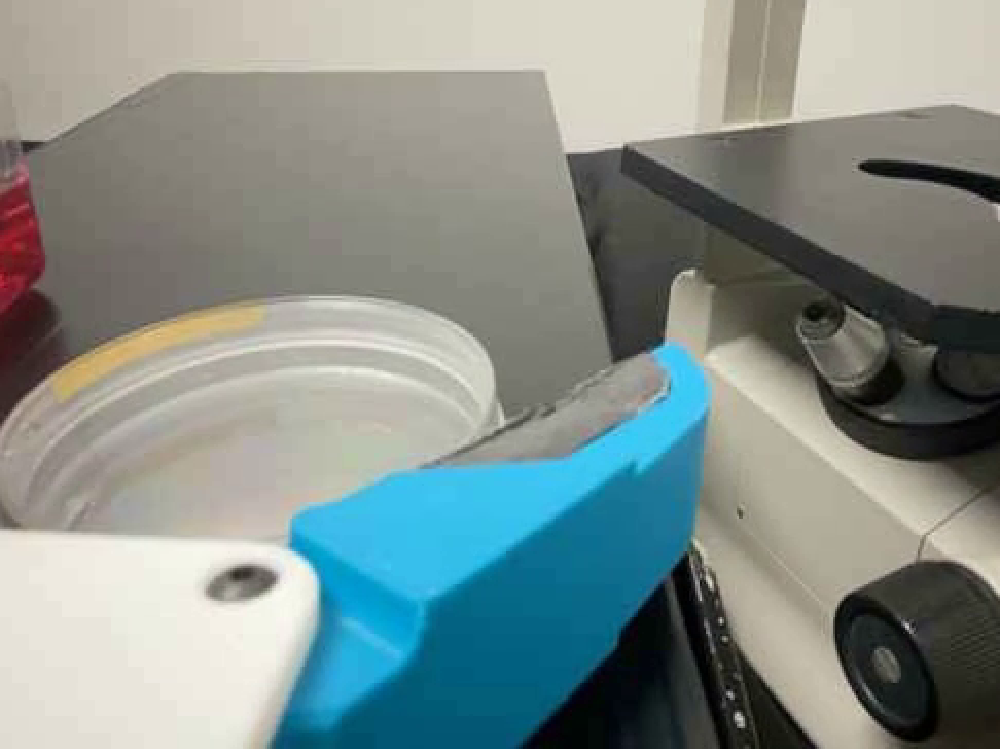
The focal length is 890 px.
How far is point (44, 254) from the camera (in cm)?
27.5
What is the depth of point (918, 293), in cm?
22.0
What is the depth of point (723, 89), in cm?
39.5
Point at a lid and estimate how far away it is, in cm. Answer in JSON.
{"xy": [223, 420], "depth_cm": 20.5}
